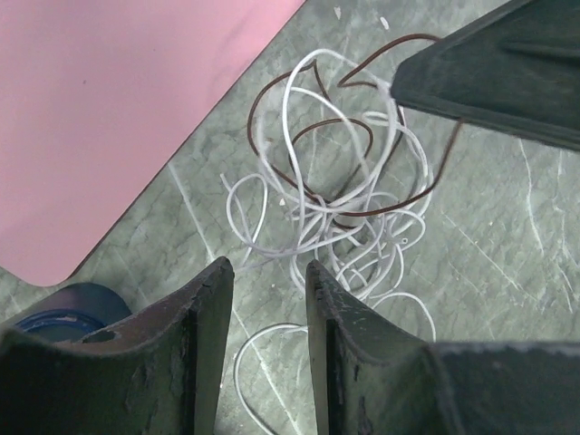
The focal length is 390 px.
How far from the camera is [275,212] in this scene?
223 mm

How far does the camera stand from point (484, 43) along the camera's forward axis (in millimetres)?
124

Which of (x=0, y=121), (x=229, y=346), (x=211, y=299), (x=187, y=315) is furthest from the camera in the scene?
(x=229, y=346)

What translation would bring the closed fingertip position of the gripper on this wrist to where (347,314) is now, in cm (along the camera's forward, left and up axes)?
(-5.8, -2.2, -0.4)

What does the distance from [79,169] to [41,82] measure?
0.144ft

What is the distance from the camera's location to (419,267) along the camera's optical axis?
0.255 metres

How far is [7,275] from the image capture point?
0.596 ft

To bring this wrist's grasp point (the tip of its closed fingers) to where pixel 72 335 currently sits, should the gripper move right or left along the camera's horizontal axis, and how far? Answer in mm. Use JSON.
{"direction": "left", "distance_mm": 70}

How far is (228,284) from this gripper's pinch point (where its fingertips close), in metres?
0.017

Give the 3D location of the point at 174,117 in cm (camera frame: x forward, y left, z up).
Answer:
(20.3, 6.0, 5.2)

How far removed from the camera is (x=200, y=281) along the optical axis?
114mm

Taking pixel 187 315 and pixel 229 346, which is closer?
pixel 187 315

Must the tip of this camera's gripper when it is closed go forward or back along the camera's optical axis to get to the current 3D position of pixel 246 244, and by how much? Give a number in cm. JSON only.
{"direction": "forward", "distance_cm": 6.9}

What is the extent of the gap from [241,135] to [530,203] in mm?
215

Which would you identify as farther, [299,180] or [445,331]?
[445,331]

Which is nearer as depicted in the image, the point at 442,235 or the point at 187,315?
the point at 187,315

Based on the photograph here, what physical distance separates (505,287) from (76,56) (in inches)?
11.86

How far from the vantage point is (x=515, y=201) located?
0.279 m

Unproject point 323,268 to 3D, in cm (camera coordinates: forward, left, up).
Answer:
(13.3, -1.1, -1.7)

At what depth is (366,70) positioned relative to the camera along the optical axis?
0.784 ft

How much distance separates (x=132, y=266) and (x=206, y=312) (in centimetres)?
11.2

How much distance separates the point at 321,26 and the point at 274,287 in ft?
0.506

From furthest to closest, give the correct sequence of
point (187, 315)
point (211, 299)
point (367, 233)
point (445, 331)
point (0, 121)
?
point (445, 331)
point (367, 233)
point (0, 121)
point (211, 299)
point (187, 315)

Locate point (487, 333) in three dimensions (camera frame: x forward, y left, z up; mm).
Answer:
(275, -138, -82)

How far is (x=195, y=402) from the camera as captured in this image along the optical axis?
93 mm

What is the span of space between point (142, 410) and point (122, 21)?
0.641 feet

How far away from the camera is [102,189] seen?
0.193 meters
